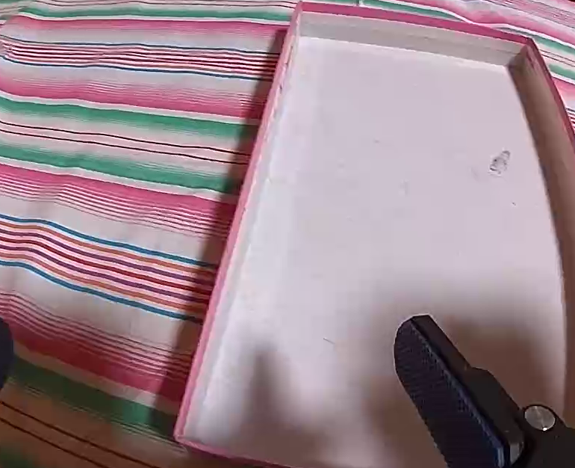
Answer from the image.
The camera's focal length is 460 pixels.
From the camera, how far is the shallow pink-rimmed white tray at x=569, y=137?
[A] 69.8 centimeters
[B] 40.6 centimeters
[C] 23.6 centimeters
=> C
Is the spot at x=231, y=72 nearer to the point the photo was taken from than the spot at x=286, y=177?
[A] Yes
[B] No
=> B
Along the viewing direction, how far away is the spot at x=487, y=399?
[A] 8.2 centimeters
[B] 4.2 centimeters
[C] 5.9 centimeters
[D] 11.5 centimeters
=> A
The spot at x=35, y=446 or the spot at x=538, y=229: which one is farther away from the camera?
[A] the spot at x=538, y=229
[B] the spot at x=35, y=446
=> A
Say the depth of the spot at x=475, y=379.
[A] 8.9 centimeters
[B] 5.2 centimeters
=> A
